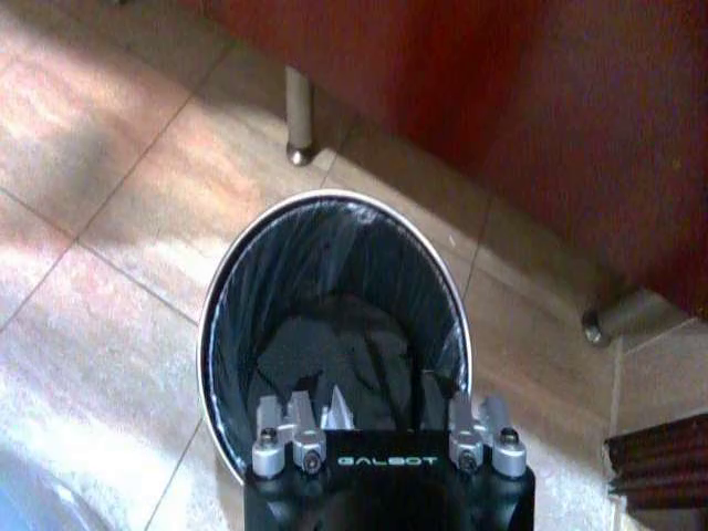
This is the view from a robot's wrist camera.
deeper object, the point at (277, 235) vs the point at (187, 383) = The point at (187, 383)
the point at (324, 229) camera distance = 461 mm
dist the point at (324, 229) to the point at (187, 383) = 334 mm
